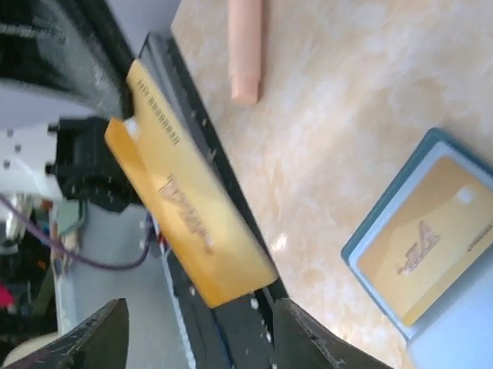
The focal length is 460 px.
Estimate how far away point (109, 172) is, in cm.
45.0
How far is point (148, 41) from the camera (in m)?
0.704
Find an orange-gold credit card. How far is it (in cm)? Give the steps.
Position in the image: (223, 257)
Edges: (132, 118), (246, 294)
Span in pixels = √((246 − 132)² + (294 − 118)²) = 210 px
Real span ≈ 7.6 cm
Distance from the camera = focal length × real span ÷ span in pixels = 460 × 7.6 ÷ 210 = 16.6 cm
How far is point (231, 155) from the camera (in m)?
0.469
